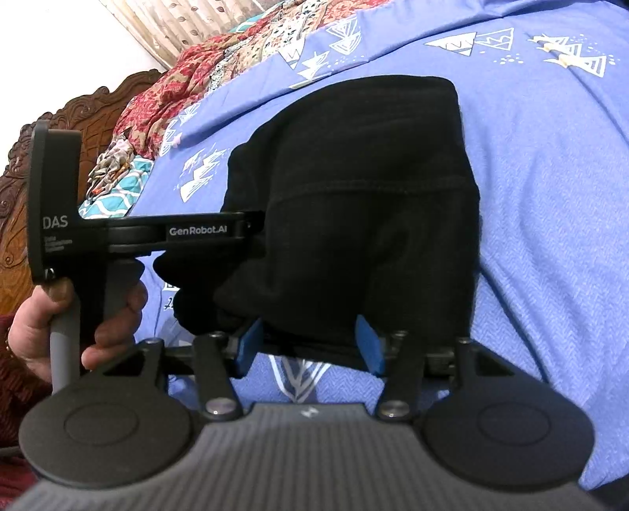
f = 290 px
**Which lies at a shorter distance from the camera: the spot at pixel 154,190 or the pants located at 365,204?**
The pants located at 365,204.

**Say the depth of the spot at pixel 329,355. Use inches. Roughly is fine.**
6 inches.

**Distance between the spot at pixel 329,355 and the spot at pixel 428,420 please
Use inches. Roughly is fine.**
4 inches.

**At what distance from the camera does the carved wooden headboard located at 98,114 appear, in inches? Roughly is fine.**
39 inches.

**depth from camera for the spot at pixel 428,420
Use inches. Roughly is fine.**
2 inches.

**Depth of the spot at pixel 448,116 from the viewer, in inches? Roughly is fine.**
6 inches.

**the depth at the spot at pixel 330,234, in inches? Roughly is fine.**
6 inches.

